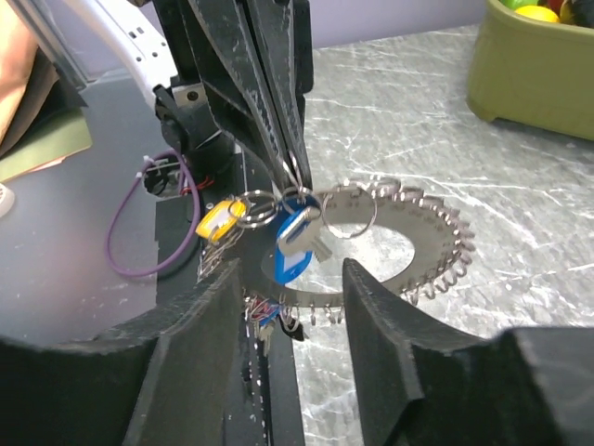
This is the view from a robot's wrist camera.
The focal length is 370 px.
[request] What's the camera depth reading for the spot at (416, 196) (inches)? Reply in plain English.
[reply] Looking through the camera, the spot at (416, 196) is about 6.2 in away.
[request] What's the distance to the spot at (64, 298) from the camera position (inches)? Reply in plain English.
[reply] The spot at (64, 298) sits 17.7 in from the camera.
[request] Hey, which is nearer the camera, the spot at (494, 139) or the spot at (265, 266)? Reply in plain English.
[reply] Of the spot at (494, 139) and the spot at (265, 266), the shallower in depth is the spot at (265, 266).
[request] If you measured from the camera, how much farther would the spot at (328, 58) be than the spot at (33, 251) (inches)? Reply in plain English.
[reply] The depth gap between the spot at (33, 251) and the farther spot at (328, 58) is 7.2 in.
